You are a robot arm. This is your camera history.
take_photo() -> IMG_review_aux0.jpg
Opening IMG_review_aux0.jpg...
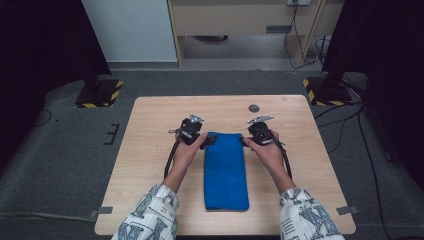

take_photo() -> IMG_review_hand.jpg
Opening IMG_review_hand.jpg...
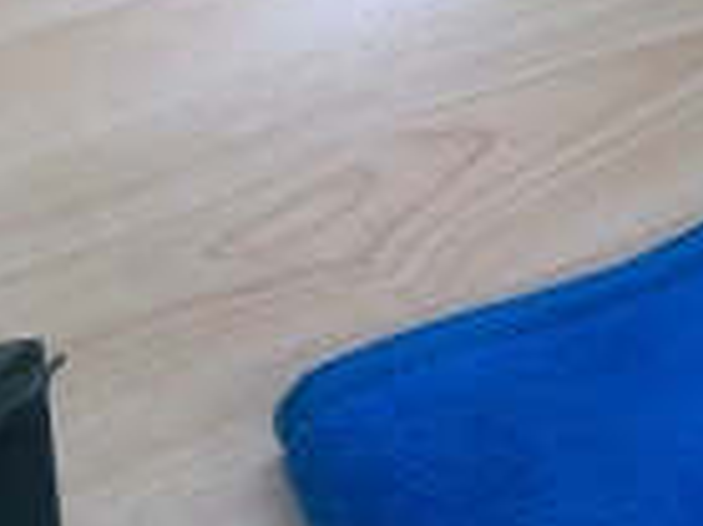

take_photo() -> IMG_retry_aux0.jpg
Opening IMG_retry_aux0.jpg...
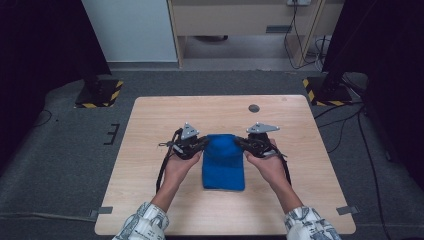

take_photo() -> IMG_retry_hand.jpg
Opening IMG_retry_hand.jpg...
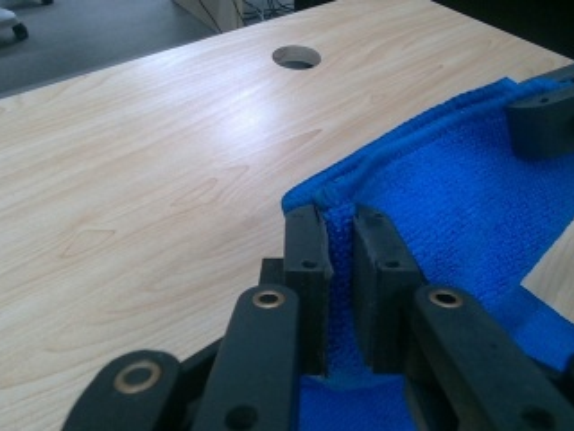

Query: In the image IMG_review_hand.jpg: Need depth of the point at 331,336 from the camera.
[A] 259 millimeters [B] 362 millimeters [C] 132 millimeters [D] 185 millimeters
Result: [D] 185 millimeters
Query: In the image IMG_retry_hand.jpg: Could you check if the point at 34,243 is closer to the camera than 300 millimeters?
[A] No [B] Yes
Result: [B] Yes
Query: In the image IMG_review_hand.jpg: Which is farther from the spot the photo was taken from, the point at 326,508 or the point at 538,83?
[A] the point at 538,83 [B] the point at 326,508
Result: [A] the point at 538,83
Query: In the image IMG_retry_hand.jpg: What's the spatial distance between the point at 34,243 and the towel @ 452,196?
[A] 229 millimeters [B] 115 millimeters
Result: [A] 229 millimeters
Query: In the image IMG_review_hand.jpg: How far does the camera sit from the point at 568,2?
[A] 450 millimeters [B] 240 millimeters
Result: [B] 240 millimeters
